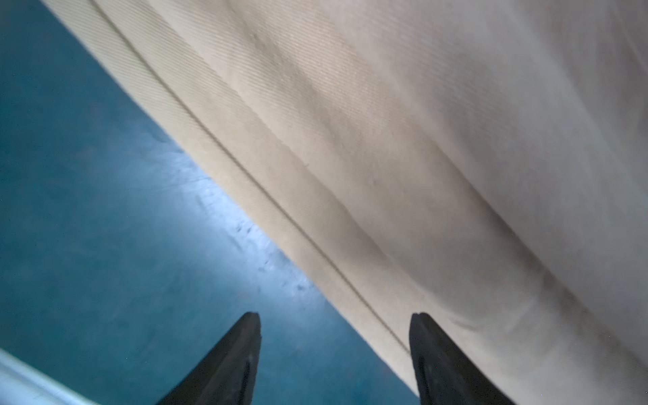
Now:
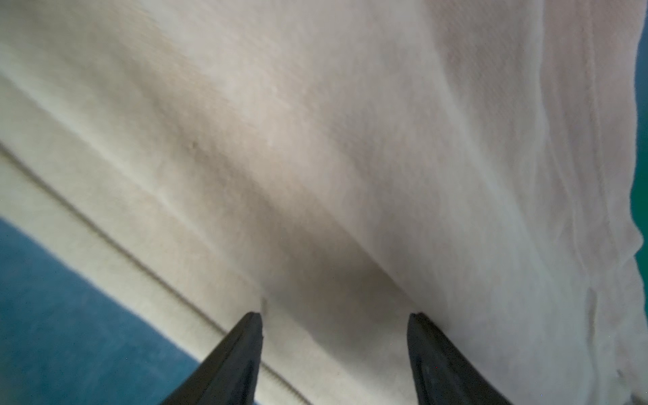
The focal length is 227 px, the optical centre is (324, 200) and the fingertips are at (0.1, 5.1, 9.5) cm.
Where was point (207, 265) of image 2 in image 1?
[267, 151]
